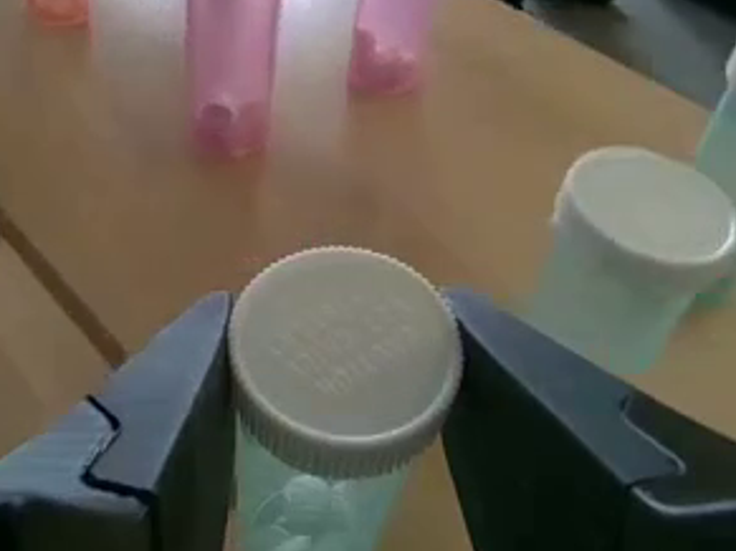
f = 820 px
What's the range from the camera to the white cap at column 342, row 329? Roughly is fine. 9 centimetres
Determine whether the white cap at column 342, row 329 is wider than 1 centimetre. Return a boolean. True
